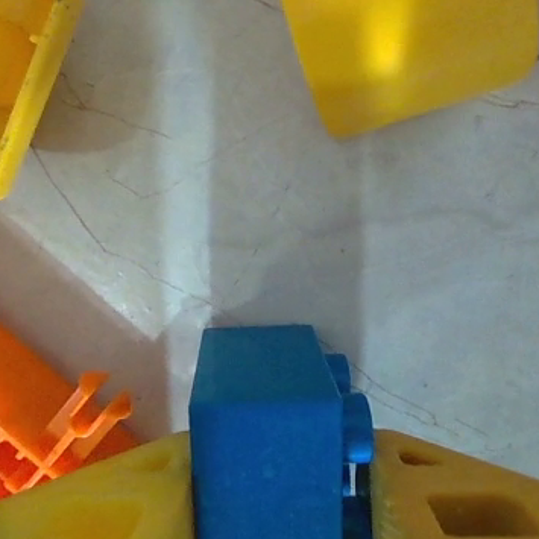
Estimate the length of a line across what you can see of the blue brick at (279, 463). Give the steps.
Real span ~ 2.4 cm
Edges: (192, 463), (369, 463)
Span in pixels = 369 - 192 = 177 px
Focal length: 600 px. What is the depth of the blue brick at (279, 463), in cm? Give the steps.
Distance = focal length * real span / span in pixels = 600 * 2.4 / 177 = 8.1 cm
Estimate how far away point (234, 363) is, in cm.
8.8
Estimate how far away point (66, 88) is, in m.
0.104
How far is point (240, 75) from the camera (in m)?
0.100
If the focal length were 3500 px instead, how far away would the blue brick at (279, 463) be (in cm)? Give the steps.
Distance = focal length * real span / span in pixels = 3500 * 2.4 / 177 = 47.5 cm
